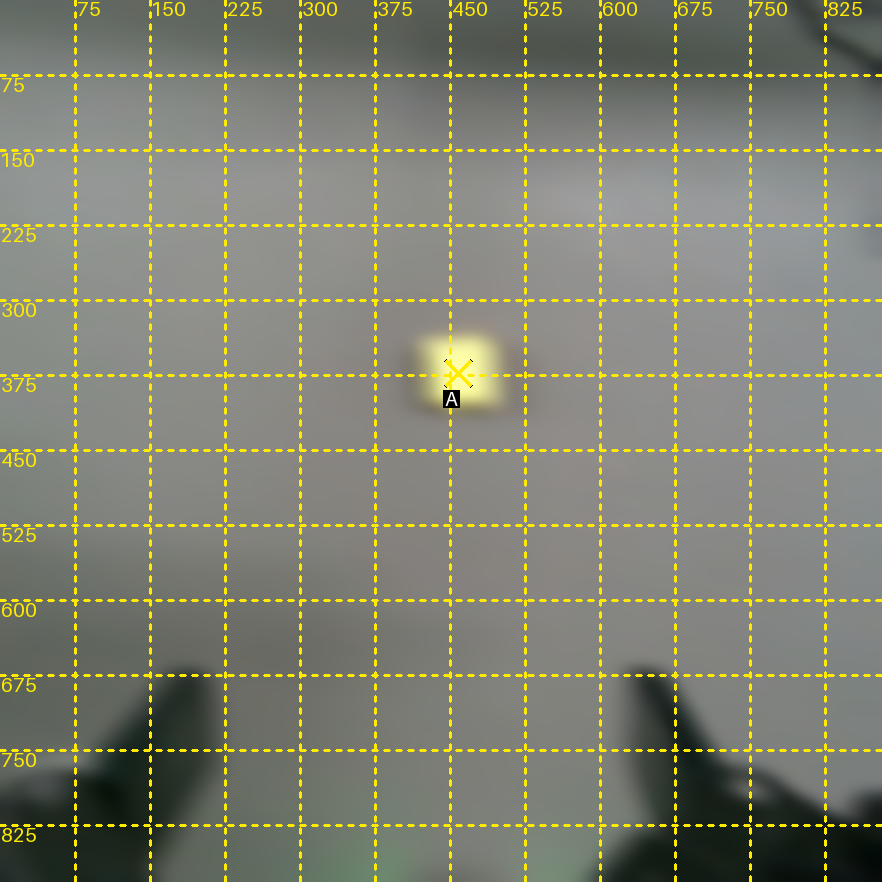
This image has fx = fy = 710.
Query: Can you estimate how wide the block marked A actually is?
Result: 2 inches
